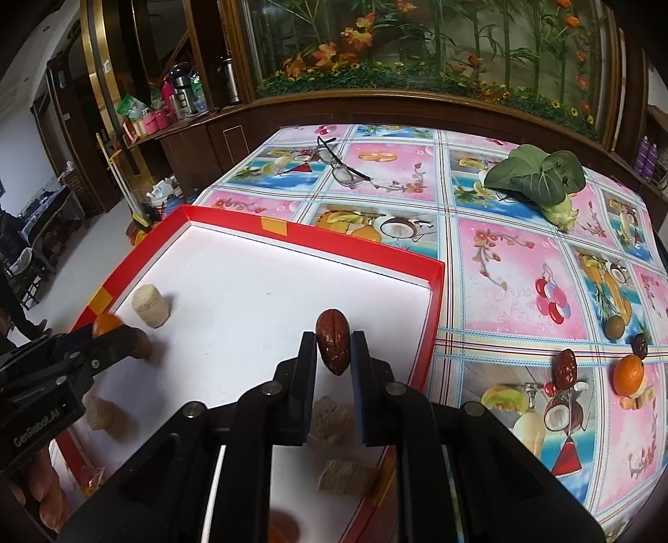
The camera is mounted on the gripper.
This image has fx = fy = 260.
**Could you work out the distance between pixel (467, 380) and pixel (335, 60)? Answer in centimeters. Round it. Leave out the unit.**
113

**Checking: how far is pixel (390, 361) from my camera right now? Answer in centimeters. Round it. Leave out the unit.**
14

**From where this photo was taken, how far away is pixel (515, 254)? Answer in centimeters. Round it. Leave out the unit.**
18

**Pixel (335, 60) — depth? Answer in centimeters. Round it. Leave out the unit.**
77

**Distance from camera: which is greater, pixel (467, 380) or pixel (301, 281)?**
pixel (301, 281)

